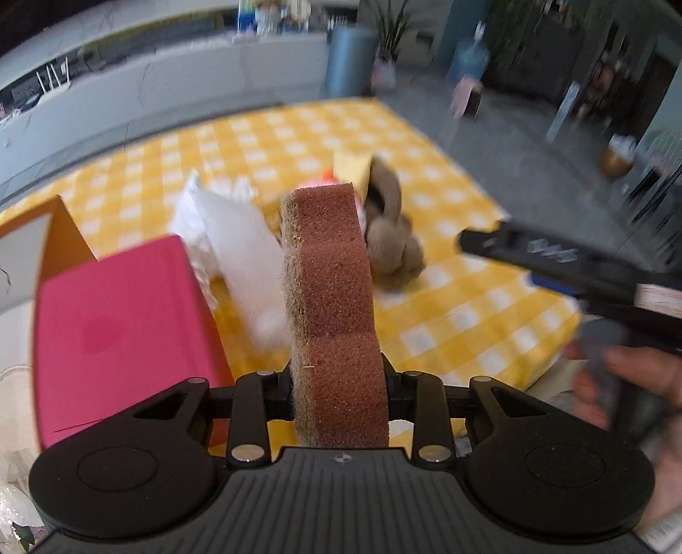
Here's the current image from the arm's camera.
closer: the spot at (587, 213) or the yellow checked cloth at (448, 298) = yellow checked cloth at (448, 298)
camera-to-spot at (356, 407) distance (m) = 0.1
foreground pick, the spot at (559, 225) vs the spot at (488, 48) = spot at (559, 225)
the yellow checked cloth at (448, 298) to the spot at (488, 48) dist (m) = 2.7
shallower of the spot at (412, 16) and the spot at (113, 310) = spot at (113, 310)
the spot at (531, 137) distance to camera (m) = 1.7
